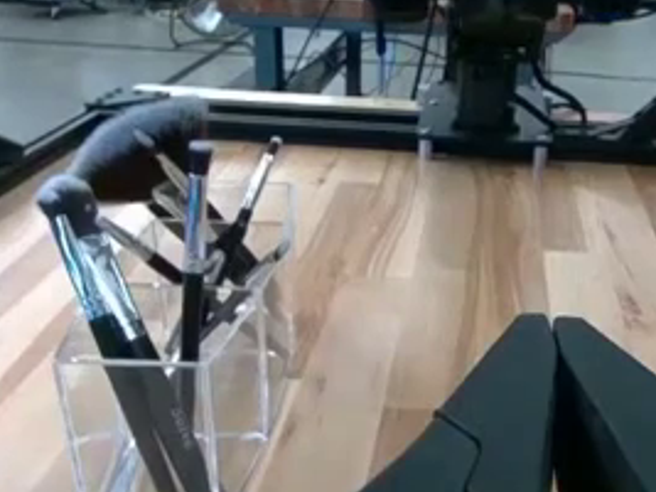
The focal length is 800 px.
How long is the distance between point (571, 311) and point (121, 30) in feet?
16.588

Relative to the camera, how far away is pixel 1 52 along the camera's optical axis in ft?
15.304

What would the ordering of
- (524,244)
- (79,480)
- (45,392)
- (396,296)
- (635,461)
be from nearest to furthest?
(635,461)
(79,480)
(45,392)
(396,296)
(524,244)

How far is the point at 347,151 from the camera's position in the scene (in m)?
0.750

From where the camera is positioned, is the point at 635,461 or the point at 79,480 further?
the point at 79,480

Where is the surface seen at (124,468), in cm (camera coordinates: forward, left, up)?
(36.4, 8.4, -9.4)

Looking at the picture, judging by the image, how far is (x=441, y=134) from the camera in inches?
28.52

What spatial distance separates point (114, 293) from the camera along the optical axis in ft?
1.094

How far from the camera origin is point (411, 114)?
31.24 inches

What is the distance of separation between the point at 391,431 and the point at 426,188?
1.046 ft

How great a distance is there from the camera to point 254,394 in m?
0.409

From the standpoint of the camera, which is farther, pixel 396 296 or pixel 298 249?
pixel 298 249

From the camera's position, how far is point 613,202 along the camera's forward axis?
623 mm

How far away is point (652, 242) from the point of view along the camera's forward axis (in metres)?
0.556

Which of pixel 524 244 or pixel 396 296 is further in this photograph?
pixel 524 244

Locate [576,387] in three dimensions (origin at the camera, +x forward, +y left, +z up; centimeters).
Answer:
(8.3, -2.7, -1.5)

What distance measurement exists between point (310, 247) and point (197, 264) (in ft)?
0.764

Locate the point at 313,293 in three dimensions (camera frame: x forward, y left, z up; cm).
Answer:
(50.4, 0.7, -2.9)

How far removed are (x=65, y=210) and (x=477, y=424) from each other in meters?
0.288

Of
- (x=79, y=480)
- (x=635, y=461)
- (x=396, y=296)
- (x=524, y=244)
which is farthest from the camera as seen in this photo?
(x=524, y=244)

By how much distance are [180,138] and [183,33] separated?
192.15 inches

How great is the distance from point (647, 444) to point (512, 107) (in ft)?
2.225

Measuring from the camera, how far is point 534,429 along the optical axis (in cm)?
7.0
